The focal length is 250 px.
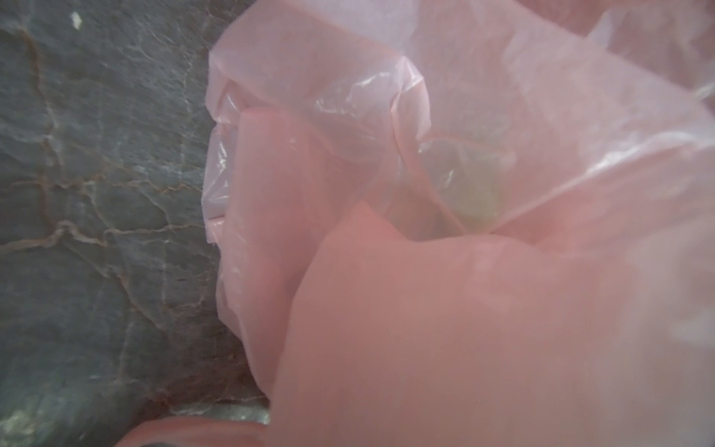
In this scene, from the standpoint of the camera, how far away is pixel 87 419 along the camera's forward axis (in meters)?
0.086

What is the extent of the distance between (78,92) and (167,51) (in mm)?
35

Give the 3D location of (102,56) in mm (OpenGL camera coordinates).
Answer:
(-97, 59, -96)

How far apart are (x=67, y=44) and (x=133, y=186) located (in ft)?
0.171

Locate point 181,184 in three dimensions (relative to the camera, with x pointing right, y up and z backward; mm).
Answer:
(-72, 15, -104)

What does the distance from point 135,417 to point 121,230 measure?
0.064 meters

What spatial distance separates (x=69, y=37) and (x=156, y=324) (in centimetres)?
10.5

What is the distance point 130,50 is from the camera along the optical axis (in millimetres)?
100

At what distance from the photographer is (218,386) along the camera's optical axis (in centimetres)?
10.4

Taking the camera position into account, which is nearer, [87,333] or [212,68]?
[87,333]

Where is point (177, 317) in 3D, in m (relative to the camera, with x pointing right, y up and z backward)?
(-0.071, -0.036, -0.100)

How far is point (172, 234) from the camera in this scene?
0.102m

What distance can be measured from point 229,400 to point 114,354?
0.149ft

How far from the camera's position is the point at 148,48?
0.103 meters

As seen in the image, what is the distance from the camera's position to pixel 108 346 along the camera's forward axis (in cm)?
9.0

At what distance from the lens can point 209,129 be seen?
0.363ft

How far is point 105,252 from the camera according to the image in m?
0.092

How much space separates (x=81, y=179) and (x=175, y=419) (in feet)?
0.294

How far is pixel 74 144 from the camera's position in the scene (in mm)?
90

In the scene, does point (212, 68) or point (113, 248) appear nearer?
point (113, 248)
